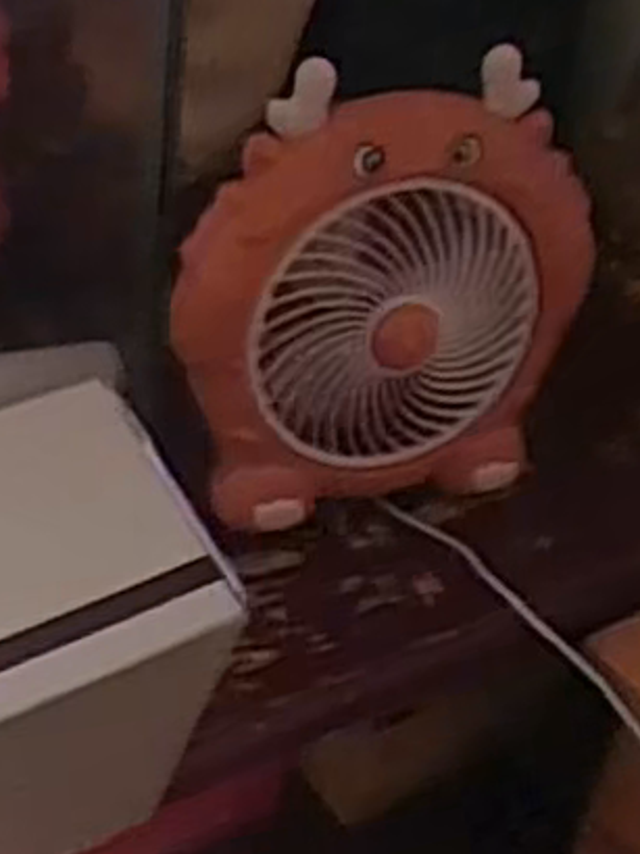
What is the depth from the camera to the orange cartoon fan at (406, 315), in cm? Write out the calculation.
Edge pixels: (307, 57), (307, 516)
Physical span across the view ≈ 25.8 cm
Span in pixels = 516 - 57 = 459 px
Focal length ≈ 1440 px
Depth = focal length · physical span / span in pixels = 1440 · 25.8 / 459 = 80.9 cm
